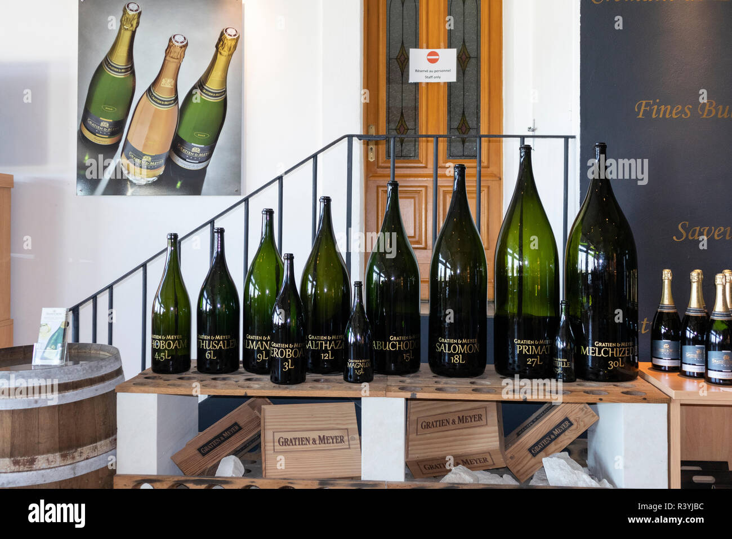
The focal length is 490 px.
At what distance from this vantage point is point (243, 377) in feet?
3.35

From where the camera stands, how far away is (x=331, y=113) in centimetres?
300

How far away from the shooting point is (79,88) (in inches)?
125

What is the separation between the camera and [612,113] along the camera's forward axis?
193 cm

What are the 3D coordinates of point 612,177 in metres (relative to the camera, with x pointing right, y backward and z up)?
(0.97, -1.91, 0.36)

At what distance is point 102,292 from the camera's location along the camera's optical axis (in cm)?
311

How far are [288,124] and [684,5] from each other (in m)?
2.13

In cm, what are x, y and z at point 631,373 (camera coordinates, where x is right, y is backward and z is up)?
(53, -98, -21)

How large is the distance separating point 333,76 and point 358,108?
25 cm

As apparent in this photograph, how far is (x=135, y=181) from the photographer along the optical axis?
317cm

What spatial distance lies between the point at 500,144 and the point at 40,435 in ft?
9.62

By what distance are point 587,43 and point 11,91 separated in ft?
11.4

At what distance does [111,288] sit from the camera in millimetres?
2592

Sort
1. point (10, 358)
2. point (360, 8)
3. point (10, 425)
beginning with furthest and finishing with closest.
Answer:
point (360, 8), point (10, 358), point (10, 425)

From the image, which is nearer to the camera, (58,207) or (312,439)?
(312,439)

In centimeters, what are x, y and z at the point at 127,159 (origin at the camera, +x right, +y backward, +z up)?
(-155, -316, 71)

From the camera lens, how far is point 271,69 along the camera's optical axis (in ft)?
10.2

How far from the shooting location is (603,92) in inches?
76.2

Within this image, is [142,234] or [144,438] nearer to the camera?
[144,438]

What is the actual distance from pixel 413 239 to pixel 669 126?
167 centimetres

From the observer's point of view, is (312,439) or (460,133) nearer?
(312,439)

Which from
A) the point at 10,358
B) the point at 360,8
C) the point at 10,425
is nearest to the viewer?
the point at 10,425

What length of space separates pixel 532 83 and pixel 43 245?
3357mm
